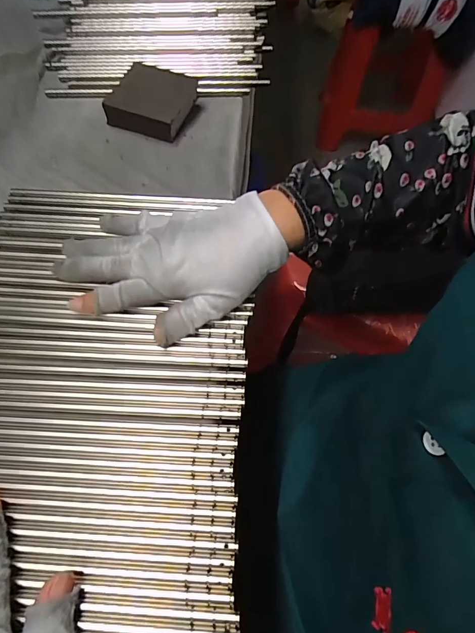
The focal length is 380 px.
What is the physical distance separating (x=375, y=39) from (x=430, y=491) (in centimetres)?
133.3

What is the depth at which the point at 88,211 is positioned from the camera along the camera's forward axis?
337 millimetres

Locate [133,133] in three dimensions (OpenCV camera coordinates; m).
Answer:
(-0.109, -0.188, 0.393)

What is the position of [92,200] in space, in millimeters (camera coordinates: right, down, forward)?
(-132, -105, 342)

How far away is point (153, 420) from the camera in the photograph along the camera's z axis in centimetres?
24.4

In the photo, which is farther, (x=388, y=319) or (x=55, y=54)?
(x=388, y=319)

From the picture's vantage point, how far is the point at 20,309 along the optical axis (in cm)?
28.5

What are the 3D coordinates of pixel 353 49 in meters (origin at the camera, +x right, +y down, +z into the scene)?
(0.337, -0.782, 1.152)

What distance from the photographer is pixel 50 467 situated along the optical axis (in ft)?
0.75

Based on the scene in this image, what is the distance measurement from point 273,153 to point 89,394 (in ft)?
4.74

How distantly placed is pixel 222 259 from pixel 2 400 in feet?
0.58

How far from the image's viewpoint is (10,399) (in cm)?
24.9

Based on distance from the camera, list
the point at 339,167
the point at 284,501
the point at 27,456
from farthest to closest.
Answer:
the point at 284,501 > the point at 339,167 > the point at 27,456

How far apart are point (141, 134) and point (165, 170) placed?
0.198 feet

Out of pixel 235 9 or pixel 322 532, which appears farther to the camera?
pixel 235 9

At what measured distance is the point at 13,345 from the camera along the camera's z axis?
27.0 cm

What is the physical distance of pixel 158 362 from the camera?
26.4cm

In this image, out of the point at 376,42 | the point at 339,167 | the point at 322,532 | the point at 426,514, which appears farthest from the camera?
the point at 376,42

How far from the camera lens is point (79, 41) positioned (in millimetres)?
460

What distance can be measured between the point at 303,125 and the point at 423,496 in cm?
159.4

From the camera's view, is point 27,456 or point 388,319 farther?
point 388,319

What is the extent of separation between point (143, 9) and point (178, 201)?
12.27 inches

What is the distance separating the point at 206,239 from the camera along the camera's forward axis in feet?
0.89
